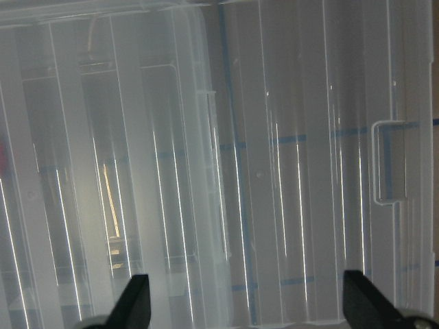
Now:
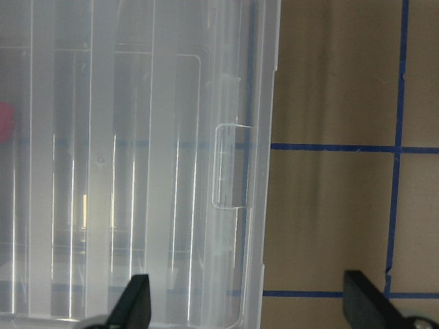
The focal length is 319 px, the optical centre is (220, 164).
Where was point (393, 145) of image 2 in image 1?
hidden
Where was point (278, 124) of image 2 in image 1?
hidden
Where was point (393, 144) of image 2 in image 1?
hidden
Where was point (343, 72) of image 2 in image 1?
hidden
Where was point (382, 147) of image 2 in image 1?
hidden
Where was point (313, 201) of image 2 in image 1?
hidden
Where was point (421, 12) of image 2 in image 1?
out of view
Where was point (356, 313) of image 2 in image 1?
on the gripper
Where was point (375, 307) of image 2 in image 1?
on the gripper
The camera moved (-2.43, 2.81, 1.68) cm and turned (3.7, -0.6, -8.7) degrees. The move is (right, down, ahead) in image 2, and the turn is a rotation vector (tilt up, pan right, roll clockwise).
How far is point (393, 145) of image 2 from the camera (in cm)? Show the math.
Same point in image 1: hidden, so can't triangulate
Depth ≈ 49.8 cm
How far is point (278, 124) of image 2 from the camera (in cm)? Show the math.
Same point in image 1: hidden, so can't triangulate
Depth ≈ 49.4 cm
